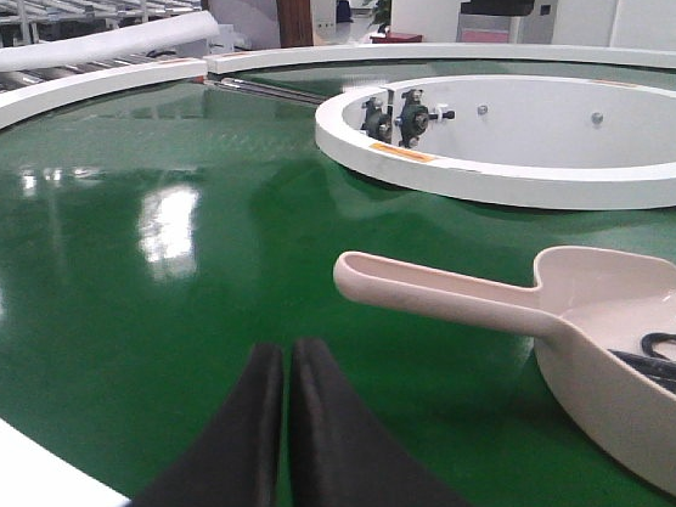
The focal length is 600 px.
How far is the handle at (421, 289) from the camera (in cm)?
32.0
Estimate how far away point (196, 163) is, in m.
0.790
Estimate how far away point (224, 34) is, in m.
1.938
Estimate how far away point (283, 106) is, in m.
1.114
